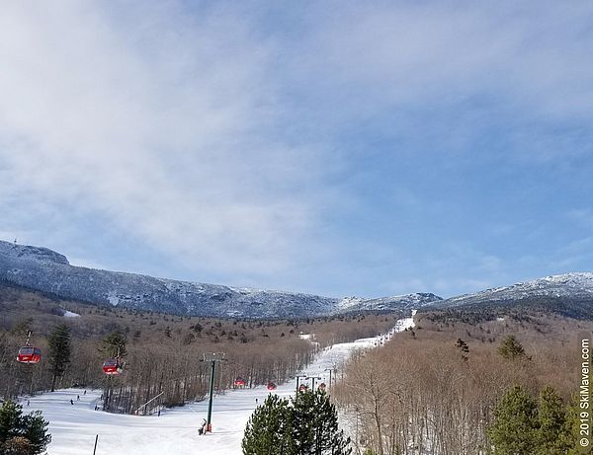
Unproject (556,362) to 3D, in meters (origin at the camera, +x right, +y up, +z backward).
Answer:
(37.66, -19.58, -75.81)

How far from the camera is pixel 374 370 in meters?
57.8

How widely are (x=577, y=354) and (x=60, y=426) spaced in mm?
66500

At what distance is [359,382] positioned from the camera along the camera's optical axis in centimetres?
5766

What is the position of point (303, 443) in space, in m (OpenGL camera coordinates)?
(0.48, -13.93, -33.75)

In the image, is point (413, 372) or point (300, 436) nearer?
point (300, 436)

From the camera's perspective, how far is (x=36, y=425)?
33.0 metres

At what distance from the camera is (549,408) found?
3759 centimetres

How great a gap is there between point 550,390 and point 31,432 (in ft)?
116

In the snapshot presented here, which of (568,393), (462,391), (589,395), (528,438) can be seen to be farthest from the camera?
(462,391)

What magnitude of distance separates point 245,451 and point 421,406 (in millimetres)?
41933

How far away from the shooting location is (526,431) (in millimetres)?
38938

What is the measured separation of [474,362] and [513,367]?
902 centimetres

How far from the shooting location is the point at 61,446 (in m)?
50.3

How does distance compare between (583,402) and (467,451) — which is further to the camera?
(467,451)

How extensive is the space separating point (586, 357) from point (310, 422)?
56.9 ft

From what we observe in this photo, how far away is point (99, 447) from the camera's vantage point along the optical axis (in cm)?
5153

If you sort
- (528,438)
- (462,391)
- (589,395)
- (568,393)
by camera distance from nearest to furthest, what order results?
(589,395), (528,438), (568,393), (462,391)

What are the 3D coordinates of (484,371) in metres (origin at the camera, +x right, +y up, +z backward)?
(23.99, -18.39, -66.81)

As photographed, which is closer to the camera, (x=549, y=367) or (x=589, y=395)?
(x=589, y=395)

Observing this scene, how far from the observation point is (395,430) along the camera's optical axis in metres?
60.2

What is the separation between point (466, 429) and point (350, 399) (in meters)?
16.2

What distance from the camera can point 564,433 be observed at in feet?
112
